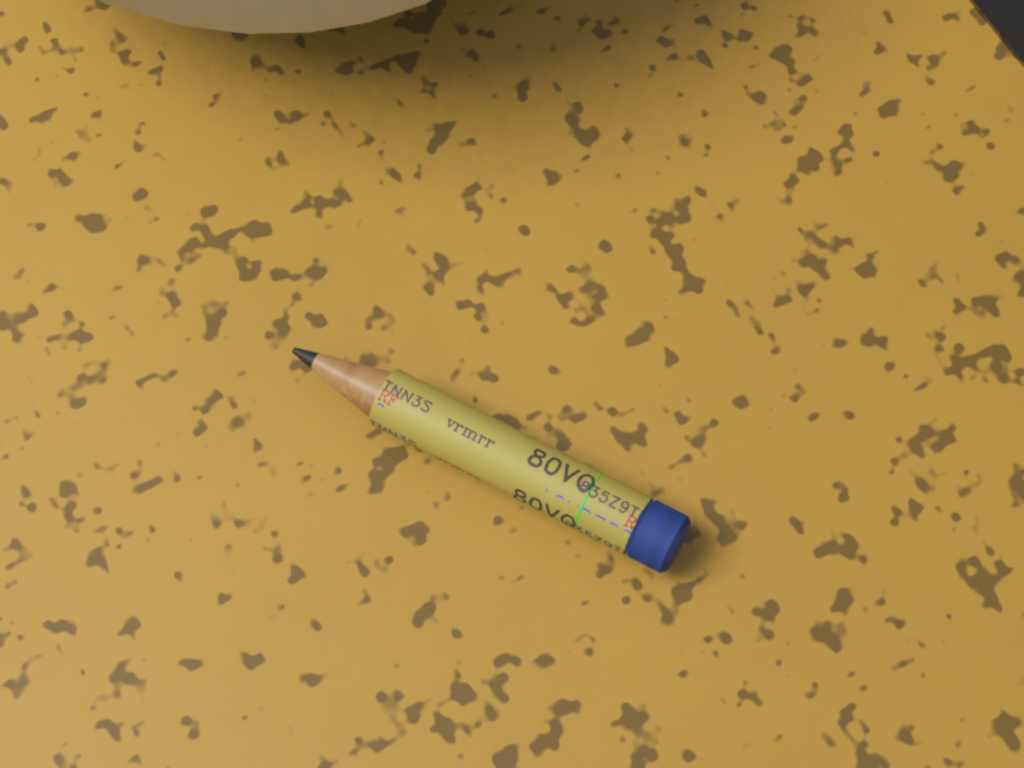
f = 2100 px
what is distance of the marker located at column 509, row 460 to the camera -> ~0.464 m.
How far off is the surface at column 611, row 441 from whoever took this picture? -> ~0.481 m.
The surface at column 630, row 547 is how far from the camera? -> ~0.459 m.
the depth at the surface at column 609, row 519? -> ~0.459 m.
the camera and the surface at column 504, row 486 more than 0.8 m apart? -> No.
